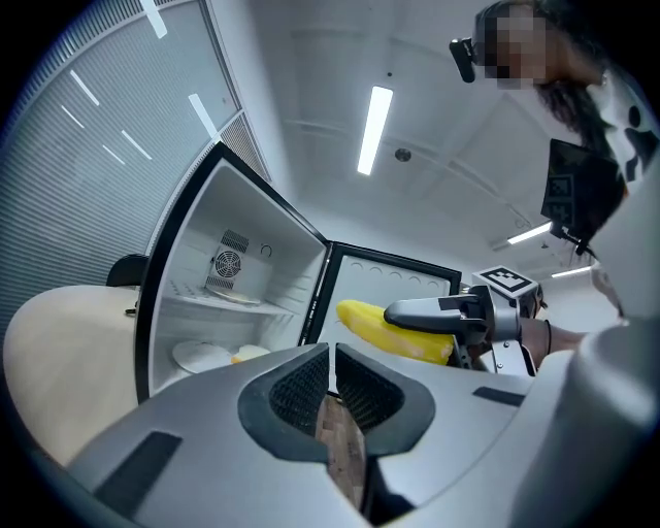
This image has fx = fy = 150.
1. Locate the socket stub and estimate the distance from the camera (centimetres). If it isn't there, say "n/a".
n/a
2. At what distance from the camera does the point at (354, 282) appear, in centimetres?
The distance from the camera to the point at (354, 282) comes out to 45.2 cm.
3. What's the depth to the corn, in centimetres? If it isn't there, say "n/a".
The z-distance from the camera to the corn is 15.1 cm.
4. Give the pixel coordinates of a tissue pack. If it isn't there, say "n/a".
n/a
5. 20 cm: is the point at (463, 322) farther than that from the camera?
No.
